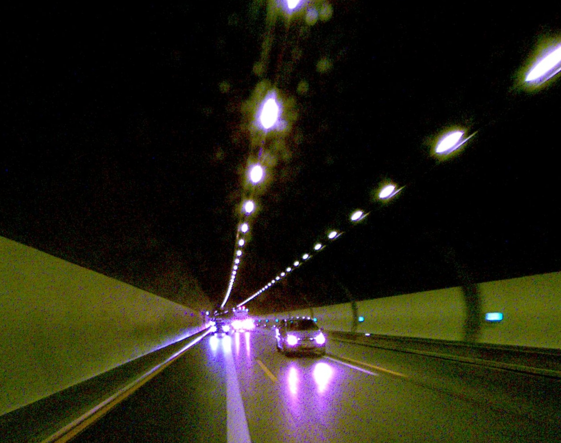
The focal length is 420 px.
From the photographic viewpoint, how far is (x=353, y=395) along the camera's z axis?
26.8 ft

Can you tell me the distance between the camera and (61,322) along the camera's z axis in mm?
9254

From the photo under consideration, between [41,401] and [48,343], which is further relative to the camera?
[48,343]

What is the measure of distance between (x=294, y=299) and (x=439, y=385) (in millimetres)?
63422

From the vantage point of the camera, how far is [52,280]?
8.82 m

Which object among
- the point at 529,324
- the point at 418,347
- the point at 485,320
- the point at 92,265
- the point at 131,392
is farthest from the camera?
the point at 485,320

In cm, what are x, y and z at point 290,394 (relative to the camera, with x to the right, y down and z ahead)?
(22, 358, 844)

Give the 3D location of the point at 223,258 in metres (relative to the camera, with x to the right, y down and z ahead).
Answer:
(-5.12, 3.22, 37.35)

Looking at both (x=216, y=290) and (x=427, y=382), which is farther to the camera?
(x=216, y=290)

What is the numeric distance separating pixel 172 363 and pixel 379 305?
2373 centimetres

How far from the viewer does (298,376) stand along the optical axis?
11.2 m

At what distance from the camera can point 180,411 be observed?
7115 mm

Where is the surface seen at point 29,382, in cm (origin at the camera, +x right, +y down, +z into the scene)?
(-471, 291, 696)

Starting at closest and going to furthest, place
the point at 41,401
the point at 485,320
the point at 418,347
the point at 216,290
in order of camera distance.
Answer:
the point at 41,401
the point at 418,347
the point at 485,320
the point at 216,290

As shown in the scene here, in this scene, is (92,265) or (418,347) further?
(418,347)

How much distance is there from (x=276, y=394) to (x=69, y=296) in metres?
5.62

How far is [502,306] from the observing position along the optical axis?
20.8 m

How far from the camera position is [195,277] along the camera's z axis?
3387 centimetres

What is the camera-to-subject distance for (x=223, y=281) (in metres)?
57.6

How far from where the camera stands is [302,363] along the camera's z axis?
46.6ft

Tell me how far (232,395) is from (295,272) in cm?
4493

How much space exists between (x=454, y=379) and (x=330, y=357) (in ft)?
21.2

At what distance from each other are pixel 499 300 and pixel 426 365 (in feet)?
33.2
